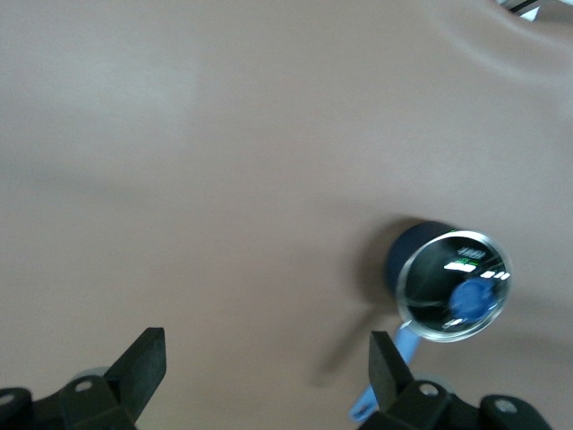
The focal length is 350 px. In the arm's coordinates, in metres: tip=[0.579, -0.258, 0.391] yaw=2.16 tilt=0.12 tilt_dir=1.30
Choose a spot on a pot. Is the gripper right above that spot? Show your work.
Pot: at (408, 254)
Going straight down, the gripper lands at: (263, 213)
Gap right in the image: about 0.209 m
Gap up in the image: about -0.054 m
Image right, in the arm's axes = (cos(yaw), sin(yaw)) = (cos(2.16), sin(2.16)) = (-0.556, 0.831)
Image up, in the arm's axes = (-sin(yaw), cos(yaw)) = (-0.831, -0.556)
Move = gap right * image right + gap up * image up = 0.209 * (-0.556, 0.831) + (-0.054) * (-0.831, -0.556) = (-0.071, 0.204) m
New position = tip + move = (0.579, -0.258) + (-0.071, 0.204) = (0.508, -0.054) m
Length of the move = sqrt((-0.071)^2 + 0.204^2) = 0.216 m
Lined up (within 0.02 m)? 0.216 >= 0.02, so no
